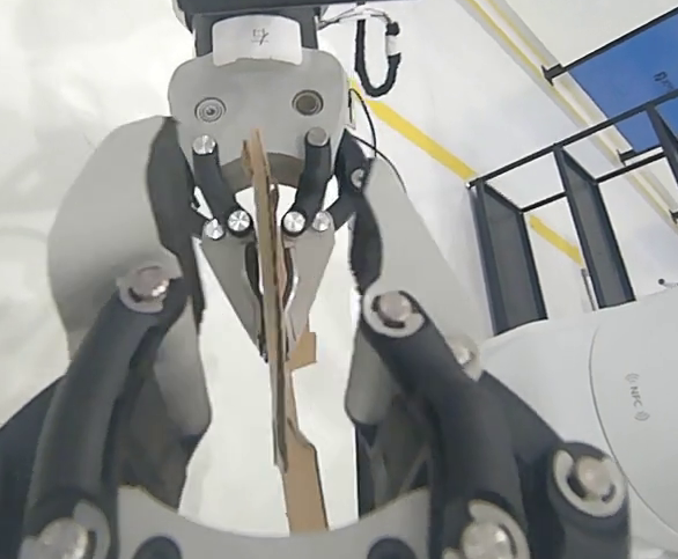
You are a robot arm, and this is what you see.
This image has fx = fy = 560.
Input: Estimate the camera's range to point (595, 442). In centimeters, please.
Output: I'd say 53.0cm.
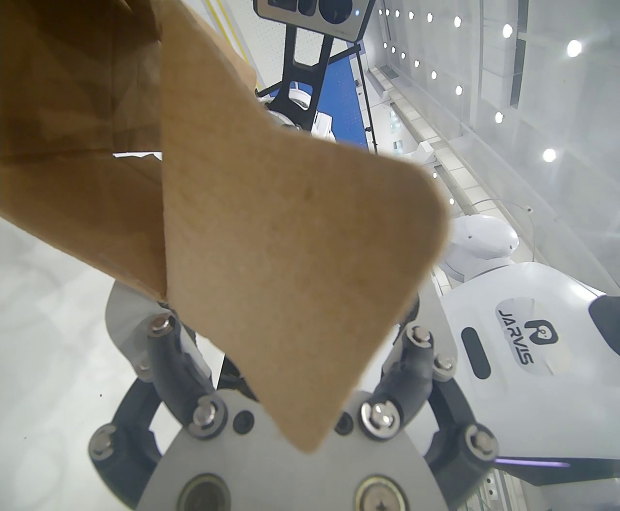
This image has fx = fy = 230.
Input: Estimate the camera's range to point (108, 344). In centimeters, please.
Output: I'd say 24.7cm.
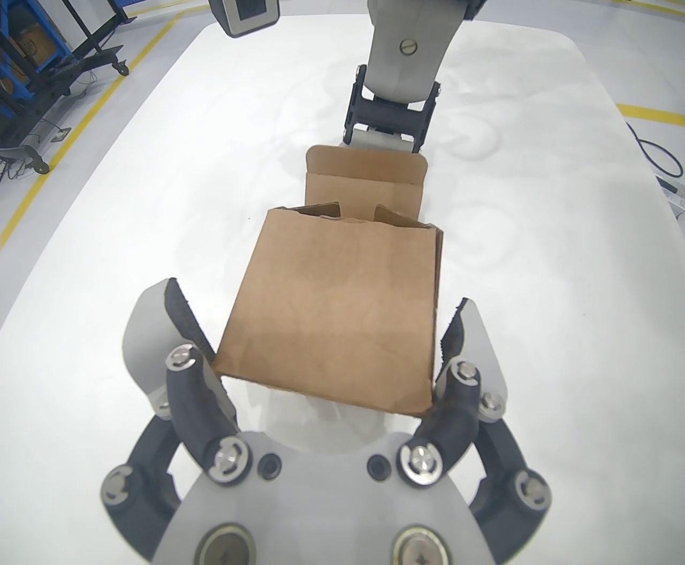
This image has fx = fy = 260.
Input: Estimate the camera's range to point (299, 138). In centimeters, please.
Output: I'd say 26.6cm.
